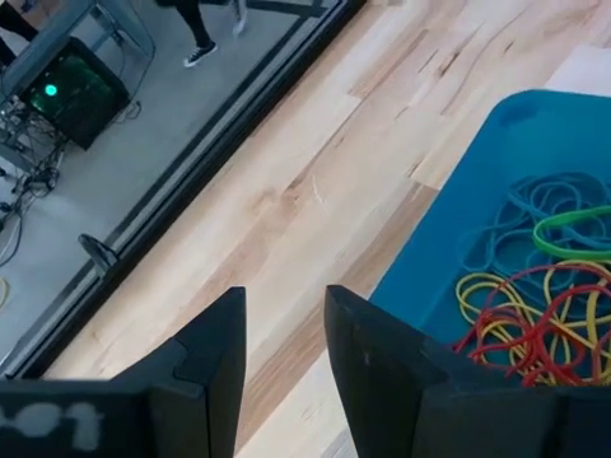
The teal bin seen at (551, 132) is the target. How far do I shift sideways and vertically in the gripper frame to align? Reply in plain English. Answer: To line the gripper up with the teal bin seen at (551, 132) in its own frame, it should move 0.167 m right and 0.029 m up.
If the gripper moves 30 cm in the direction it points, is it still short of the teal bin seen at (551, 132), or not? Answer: Nope.
